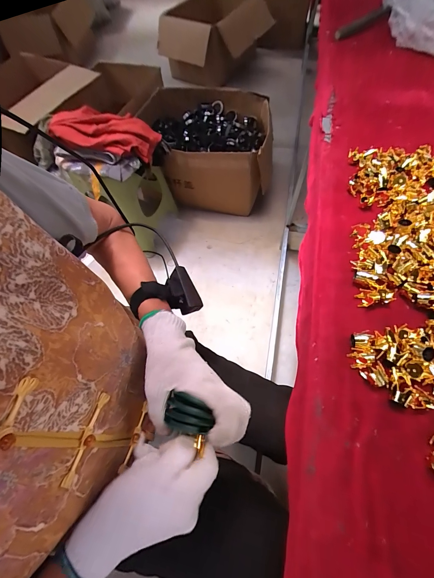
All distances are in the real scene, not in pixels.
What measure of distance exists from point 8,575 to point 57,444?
88 millimetres

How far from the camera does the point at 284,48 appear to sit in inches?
77.07

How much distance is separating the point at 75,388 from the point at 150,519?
0.477 ft

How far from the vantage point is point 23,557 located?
0.20 m

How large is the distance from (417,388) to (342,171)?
435 millimetres

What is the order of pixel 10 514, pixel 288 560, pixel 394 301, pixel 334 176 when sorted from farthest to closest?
pixel 334 176, pixel 394 301, pixel 288 560, pixel 10 514

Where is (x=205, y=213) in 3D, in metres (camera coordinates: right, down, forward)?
(-0.067, -0.434, 1.487)

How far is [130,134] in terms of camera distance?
96.2 cm

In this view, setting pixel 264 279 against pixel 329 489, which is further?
pixel 264 279

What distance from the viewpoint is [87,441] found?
24.8cm

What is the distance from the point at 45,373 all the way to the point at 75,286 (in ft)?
0.26

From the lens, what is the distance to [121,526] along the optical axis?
0.25 metres

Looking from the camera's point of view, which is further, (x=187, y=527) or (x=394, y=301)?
(x=394, y=301)

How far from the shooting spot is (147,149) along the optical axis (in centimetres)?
102.2

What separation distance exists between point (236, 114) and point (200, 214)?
1.804ft

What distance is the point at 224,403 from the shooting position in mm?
276

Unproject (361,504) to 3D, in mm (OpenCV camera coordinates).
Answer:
(165, 247, 297)

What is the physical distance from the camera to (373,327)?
381 mm

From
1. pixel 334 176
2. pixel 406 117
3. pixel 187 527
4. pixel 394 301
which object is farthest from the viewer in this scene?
pixel 406 117

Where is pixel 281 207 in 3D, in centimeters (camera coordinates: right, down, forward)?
(34.8, -44.3, 140.7)

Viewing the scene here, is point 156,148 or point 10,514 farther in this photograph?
point 156,148

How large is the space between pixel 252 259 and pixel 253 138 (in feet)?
1.93

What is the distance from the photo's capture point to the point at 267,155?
1.14 meters
